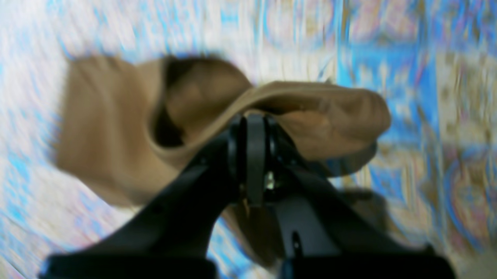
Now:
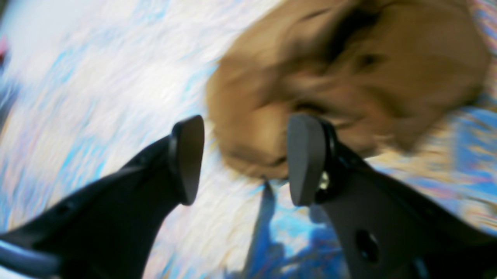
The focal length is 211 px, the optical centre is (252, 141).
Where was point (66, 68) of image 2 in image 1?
out of view
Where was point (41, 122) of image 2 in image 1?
out of view
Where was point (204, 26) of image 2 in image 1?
[93, 22]
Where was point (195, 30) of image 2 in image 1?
[85, 27]
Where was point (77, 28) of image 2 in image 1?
out of view
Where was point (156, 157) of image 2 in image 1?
on the gripper
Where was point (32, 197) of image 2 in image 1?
out of view
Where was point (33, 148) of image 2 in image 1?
out of view
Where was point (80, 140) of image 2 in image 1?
out of view
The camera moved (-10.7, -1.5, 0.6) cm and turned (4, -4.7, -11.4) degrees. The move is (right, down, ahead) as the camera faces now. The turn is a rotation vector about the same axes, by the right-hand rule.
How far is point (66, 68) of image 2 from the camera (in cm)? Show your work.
Match in image 1: out of view, so can't triangulate
Depth ≈ 45.0 cm
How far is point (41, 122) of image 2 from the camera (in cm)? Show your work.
Match in image 1: out of view, so can't triangulate
Depth ≈ 41.3 cm
